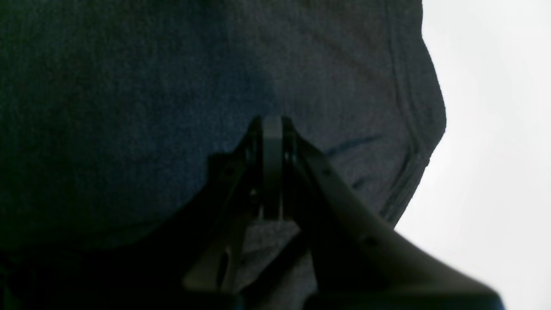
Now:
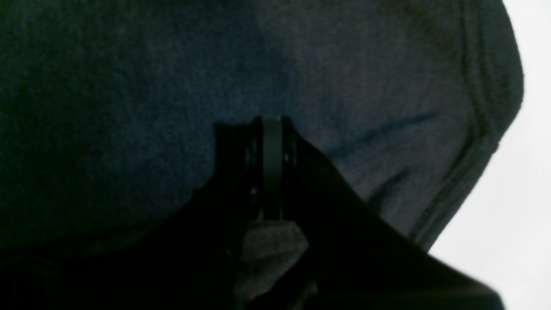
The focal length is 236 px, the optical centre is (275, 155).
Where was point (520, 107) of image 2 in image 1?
[444, 132]
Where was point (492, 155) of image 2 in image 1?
[425, 167]
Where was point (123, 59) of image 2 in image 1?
[144, 91]
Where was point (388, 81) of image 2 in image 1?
[343, 111]
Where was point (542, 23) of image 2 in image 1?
[454, 71]
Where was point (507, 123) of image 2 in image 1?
[435, 143]
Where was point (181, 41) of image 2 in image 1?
[189, 80]
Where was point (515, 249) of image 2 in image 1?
[456, 246]
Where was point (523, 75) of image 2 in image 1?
[445, 107]
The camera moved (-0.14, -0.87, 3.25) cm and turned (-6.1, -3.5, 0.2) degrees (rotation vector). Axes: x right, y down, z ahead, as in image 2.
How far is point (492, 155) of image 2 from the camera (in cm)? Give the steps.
Match in image 1: (425, 167)
Lens distortion: small
With the camera's turn undone = (425, 167) rotated by (6.1, 3.5, -0.2) degrees = (446, 141)
Parallax in x = 446 - 492 = -46 px
Pixels from centre = 446 - 275 = 171 px
Depth = (focal length · move right - pixels from centre · move ahead) / parallax = (236 · (-0.14) - 171 · 3.25) / (-46) = (-33.04 - 555.75) / (-46) = -588.79 / (-46) = 12.8 cm
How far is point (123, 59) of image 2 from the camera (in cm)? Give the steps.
Match in image 1: (144, 91)
Lens distortion: small
With the camera's turn undone = (144, 91) rotated by (6.1, 3.5, -0.2) degrees = (158, 66)
Parallax in x = 158 - 123 = 35 px
Pixels from centre = 158 - 275 = -117 px
Depth = (focal length · move right - pixels from centre · move ahead) / parallax = (236 · (-0.14) - (-117) · 3.25) / 35 = (-33.04 - (-380.25)) / 35 = 347.21 / 35 = 9.9 cm
